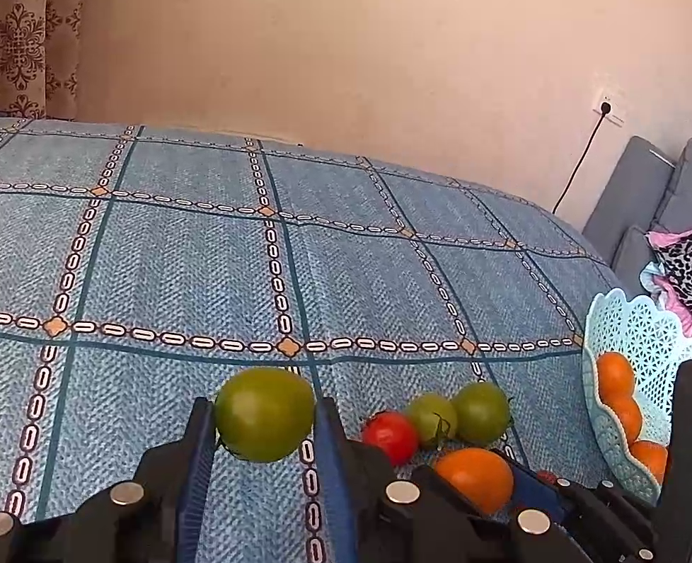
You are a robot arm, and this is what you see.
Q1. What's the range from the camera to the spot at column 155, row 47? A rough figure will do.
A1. ~85 centimeters.

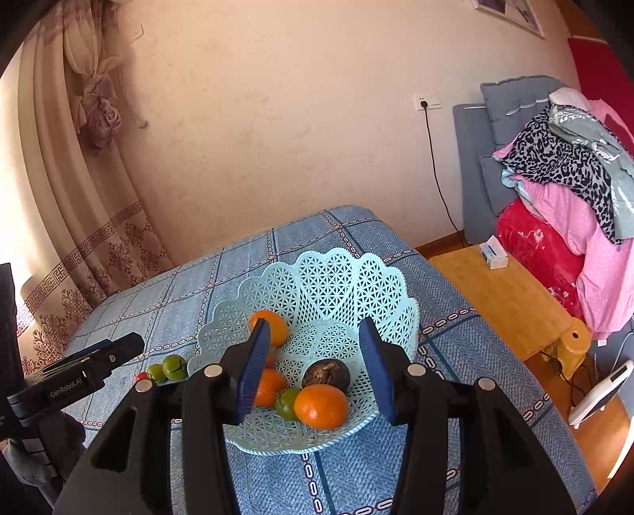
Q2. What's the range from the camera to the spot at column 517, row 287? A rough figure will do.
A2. ~68 centimeters.

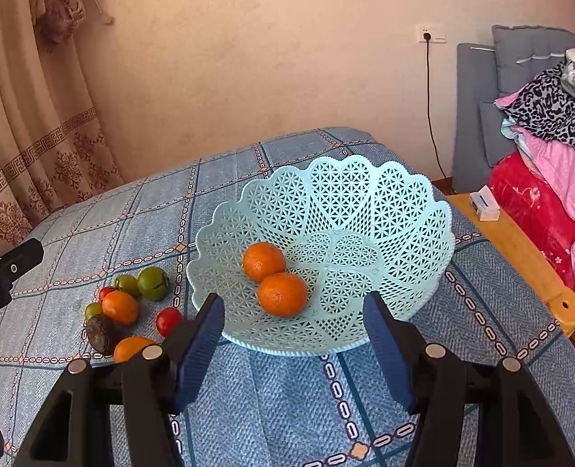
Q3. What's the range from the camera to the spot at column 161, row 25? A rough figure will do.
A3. ~77 centimeters.

